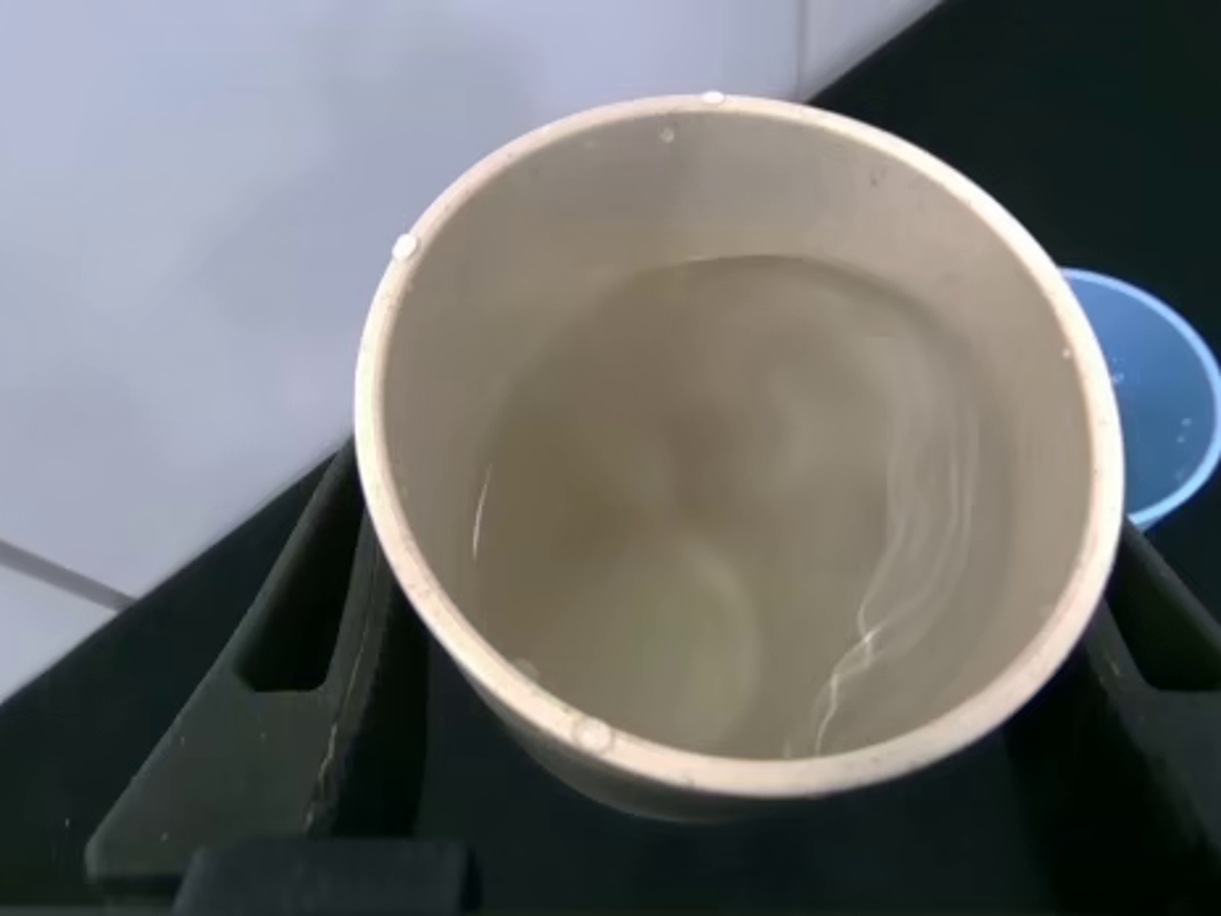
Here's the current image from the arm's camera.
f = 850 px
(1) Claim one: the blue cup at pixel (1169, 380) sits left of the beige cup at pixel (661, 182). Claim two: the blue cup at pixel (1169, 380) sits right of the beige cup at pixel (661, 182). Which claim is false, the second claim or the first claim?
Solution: The first claim
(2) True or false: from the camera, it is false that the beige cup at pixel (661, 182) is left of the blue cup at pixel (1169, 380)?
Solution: False
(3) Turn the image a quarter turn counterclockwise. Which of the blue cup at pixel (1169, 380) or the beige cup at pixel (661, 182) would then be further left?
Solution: The beige cup
